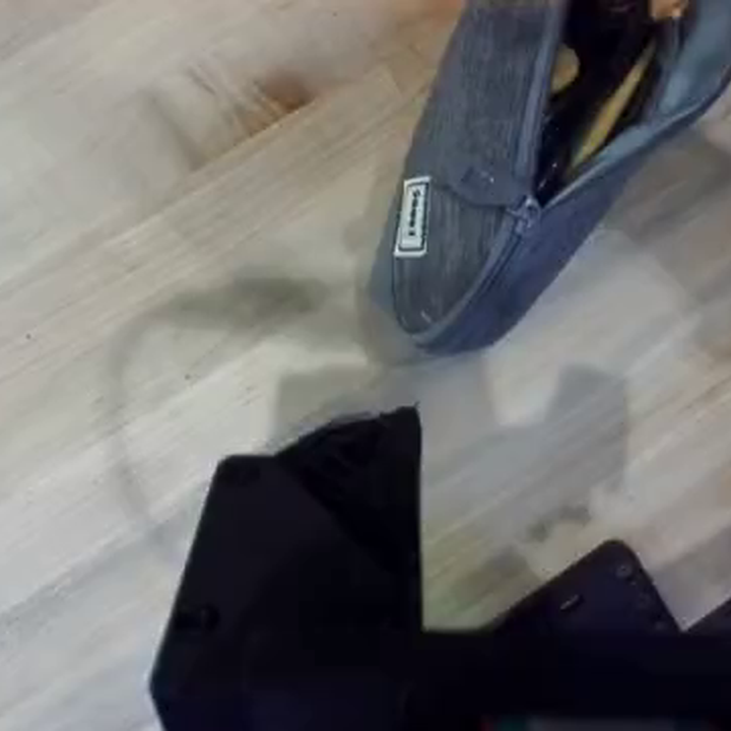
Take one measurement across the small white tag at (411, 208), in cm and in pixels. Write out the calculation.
Real size: about 3.8 cm
Edges: (408, 257), (414, 176)
Size in the image = sqrt((414 - 408)^2 + (257 - 176)^2) = 81 px
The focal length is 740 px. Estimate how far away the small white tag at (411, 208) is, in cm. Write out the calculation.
Distance = focal length * real size / size in the image = 740 * 3.8 / 81 = 34.7 cm
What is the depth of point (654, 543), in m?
0.421
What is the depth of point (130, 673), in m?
0.383
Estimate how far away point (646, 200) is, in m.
0.410
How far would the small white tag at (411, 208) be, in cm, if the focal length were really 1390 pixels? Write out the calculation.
Distance = focal length * real size / size in the image = 1390 * 3.8 / 81 = 65.2 cm
